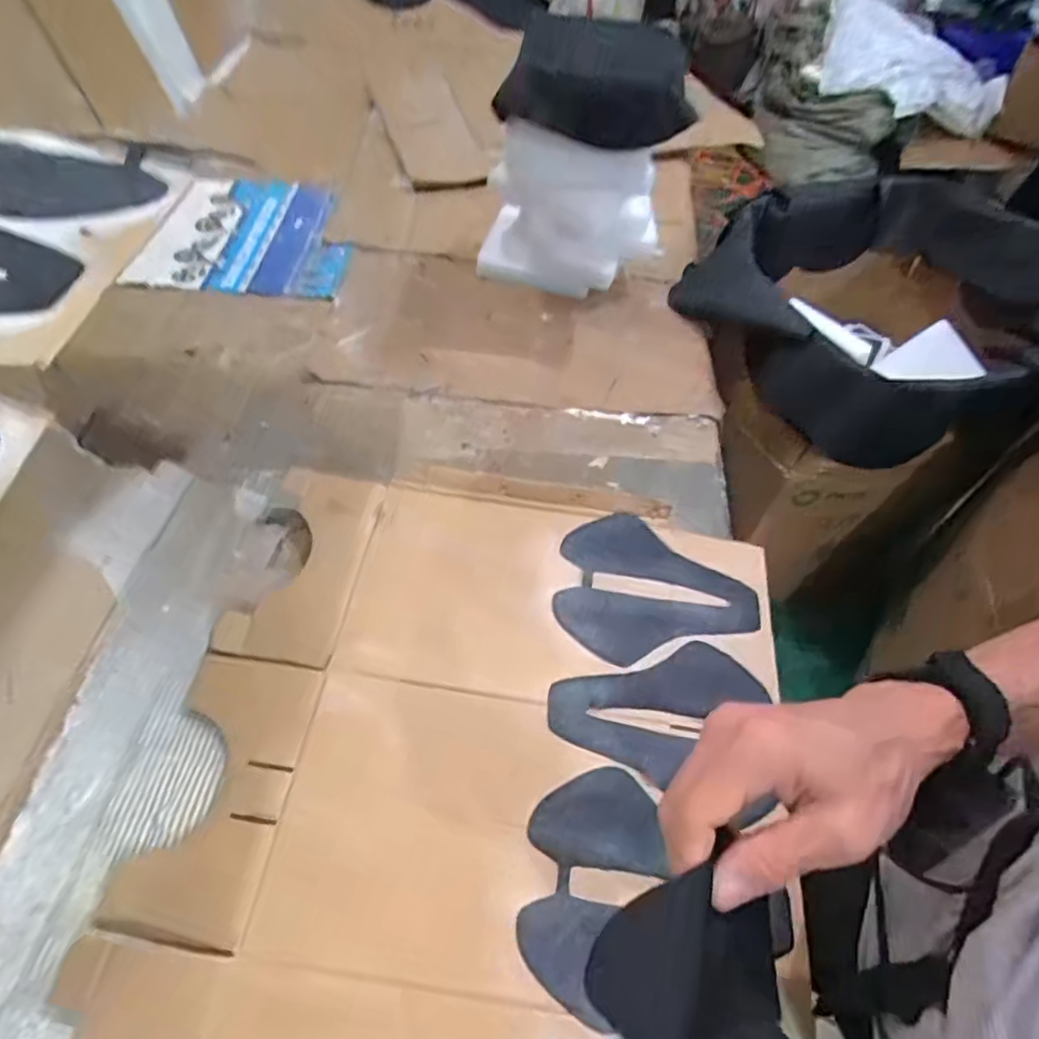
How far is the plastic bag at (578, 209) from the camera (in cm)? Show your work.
Endpoints: (491, 182), (655, 220)
Actual size: about 28.7 cm
Size in pixels = sqrt((655 - 491)^2 + (220 - 182)^2) = 168 px
Focal length: about 600 px
Distance from the camera = focal length * actual size / size in pixels = 600 * 28.7 / 168 = 102.5 cm
